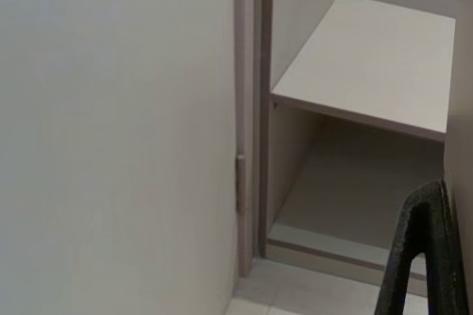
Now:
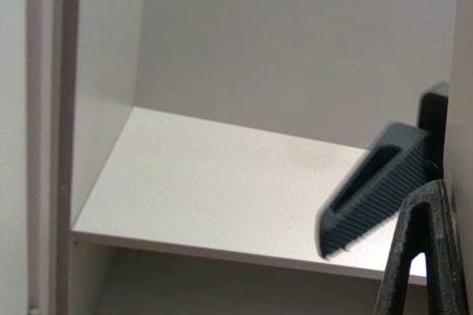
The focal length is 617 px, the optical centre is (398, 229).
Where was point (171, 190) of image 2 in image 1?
[358, 66]
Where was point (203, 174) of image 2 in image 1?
[388, 55]
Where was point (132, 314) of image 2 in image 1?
[327, 178]
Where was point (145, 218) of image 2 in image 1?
[332, 88]
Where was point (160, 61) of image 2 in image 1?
out of view
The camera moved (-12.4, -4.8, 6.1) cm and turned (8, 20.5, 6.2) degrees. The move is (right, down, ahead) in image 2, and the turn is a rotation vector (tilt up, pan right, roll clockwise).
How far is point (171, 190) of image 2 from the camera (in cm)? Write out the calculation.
Match in image 1: (358, 66)
Lens distortion: small
With the camera's turn undone = (358, 66) rotated by (-8, -20.5, -6.2) degrees = (111, 163)
Shift in x = 111 − 171 = -60 px
Pixels from centre = 111 − 398 = -287 px
Depth = (focal length × move right − pixels from centre × move ahead) / shift = (617 × (-12.4) − (-287) × 6.1) / (-60) = (-7650.8 − (-1750.7)) / (-60) = -5900.1 / (-60) = 98.3 cm
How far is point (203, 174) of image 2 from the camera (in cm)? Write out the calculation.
Match in image 1: (388, 55)
Lens distortion: small
With the camera's turn undone = (388, 55) rotated by (-8, -20.5, -6.2) degrees = (144, 151)
Shift in x = 144 − 203 = -59 px
Pixels from centre = 144 − 398 = -254 px
Depth = (focal length × move right − pixels from centre × move ahead) / shift = (617 × (-12.4) − (-254) × 6.1) / (-59) = (-7650.8 − (-1549.4)) / (-59) = -6101.4 / (-59) = 103.4 cm
